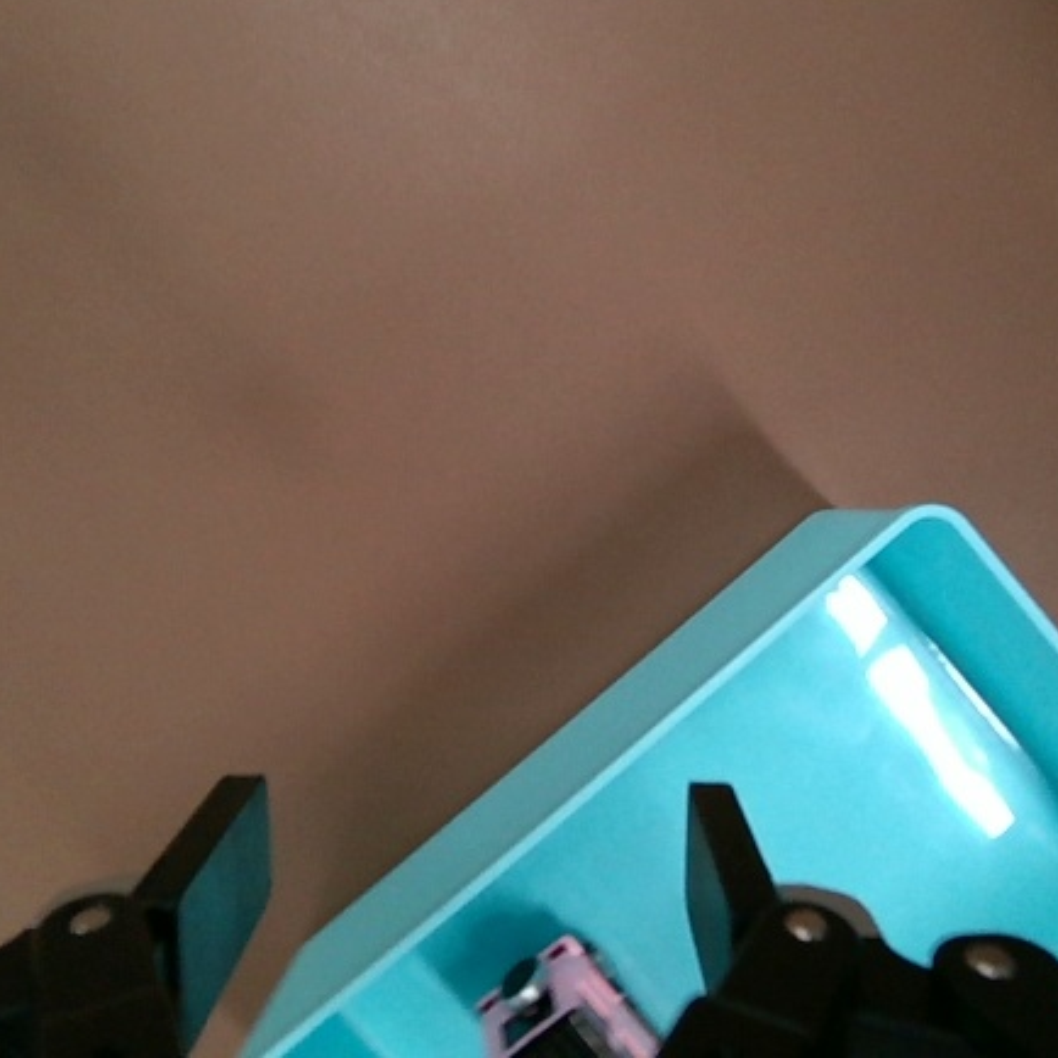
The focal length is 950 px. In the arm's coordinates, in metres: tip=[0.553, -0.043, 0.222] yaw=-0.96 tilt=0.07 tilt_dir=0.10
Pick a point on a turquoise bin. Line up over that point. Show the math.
Turquoise bin: pixel (925, 754)
Where the gripper would land: (495, 590)
Error right in the image ≈ 0.184 m
Error up in the image ≈ -0.076 m
Image right, in the arm's axes = (cos(yaw), sin(yaw)) = (cos(-0.96), sin(-0.96)) = (0.574, -0.819)
Image up, in the arm's axes = (-sin(yaw), cos(yaw)) = (0.819, 0.574)
Move = error right · image right + error up · image up = 0.184 · (0.574, -0.819) + (-0.076) · (0.819, 0.574) = (0.043, -0.194) m
New position = tip + move = (0.553, -0.043) + (0.043, -0.194) = (0.596, -0.237) m
Length of the move = √(0.043² + (-0.194)²) = 0.199 m
Lined up before the move (within 0.02 m)? 0.199 ≥ 0.02, so no
